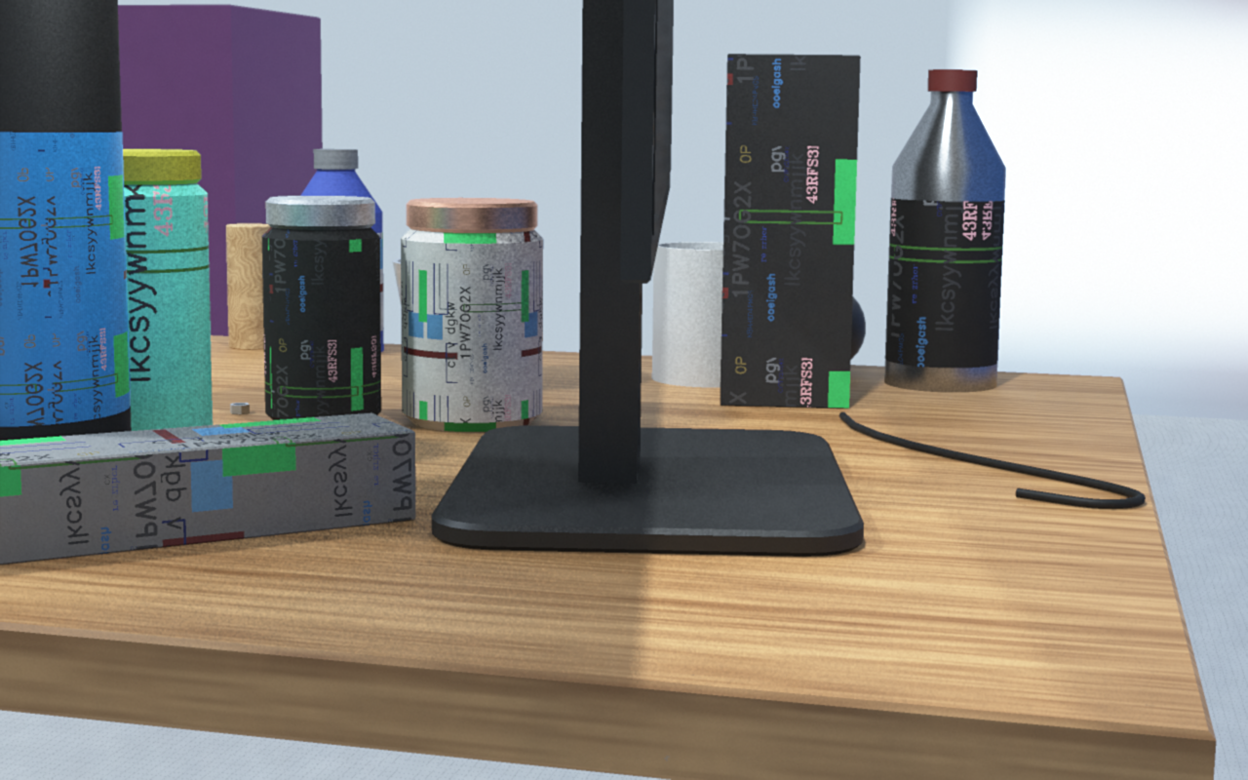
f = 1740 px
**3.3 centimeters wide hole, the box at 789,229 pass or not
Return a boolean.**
False

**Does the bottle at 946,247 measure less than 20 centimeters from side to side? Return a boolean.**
True

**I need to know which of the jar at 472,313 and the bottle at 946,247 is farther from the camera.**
The bottle

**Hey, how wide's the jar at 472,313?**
Around 7.4 centimeters

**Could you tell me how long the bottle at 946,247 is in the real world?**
Around 19.5 centimeters

